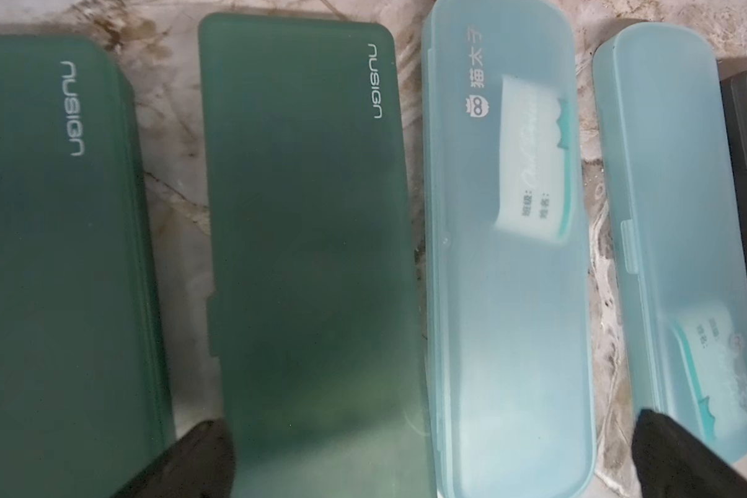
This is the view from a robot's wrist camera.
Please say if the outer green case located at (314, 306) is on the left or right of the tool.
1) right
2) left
2) left
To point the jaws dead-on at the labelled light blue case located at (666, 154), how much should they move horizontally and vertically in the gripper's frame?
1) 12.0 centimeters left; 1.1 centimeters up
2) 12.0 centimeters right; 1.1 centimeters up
2) 12.0 centimeters right; 1.1 centimeters up
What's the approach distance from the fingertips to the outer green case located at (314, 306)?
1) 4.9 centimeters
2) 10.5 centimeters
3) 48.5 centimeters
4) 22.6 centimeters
1) 4.9 centimeters
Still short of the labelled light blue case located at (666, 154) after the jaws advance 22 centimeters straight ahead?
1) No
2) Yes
1) No
